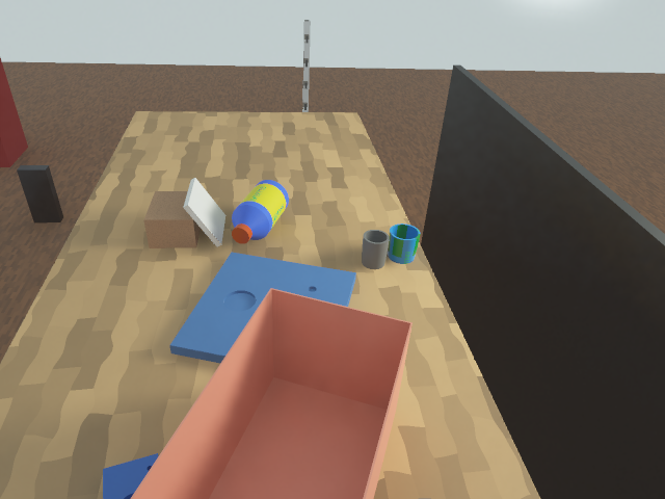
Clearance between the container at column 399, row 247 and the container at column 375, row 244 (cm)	0.8 cm
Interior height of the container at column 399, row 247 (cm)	4.3 cm
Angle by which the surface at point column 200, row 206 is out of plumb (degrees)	31°
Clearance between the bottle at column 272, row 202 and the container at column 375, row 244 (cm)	15.5 cm
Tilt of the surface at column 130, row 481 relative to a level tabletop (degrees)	0°
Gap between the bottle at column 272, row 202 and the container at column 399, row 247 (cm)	19.2 cm
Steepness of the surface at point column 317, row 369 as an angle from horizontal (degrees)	90°
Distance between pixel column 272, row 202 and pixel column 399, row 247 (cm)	22.5 cm
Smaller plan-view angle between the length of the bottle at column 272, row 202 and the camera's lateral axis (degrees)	75°
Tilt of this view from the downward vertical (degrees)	55°
